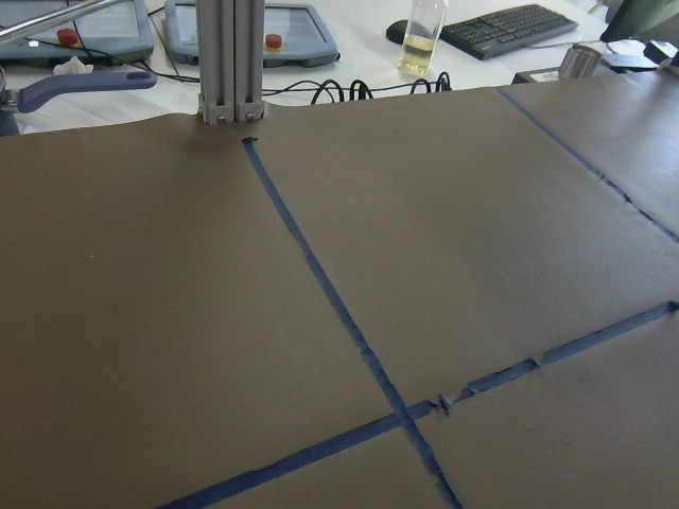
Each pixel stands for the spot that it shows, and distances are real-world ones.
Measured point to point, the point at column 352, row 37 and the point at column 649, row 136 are 588 mm apart.
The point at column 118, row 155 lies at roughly 493 mm from the camera.
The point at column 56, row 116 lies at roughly 674 mm from the camera.
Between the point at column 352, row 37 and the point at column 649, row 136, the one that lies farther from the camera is the point at column 352, row 37.
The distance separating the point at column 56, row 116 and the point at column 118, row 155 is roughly 262 mm.
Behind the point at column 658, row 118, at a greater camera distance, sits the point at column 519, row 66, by 303 mm.
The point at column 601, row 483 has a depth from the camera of 334 mm.
